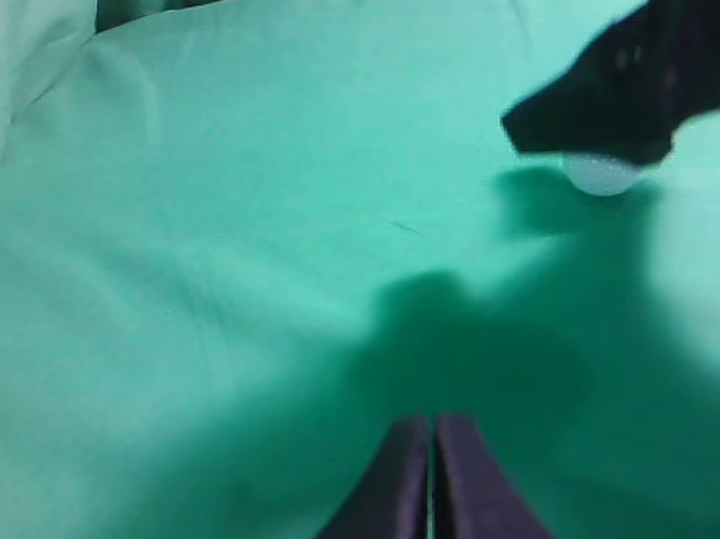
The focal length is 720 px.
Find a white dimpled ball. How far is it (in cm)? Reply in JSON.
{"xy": [601, 175], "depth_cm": 33.7}
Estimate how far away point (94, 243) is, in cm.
36.4
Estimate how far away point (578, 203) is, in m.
0.350
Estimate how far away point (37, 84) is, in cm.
46.2
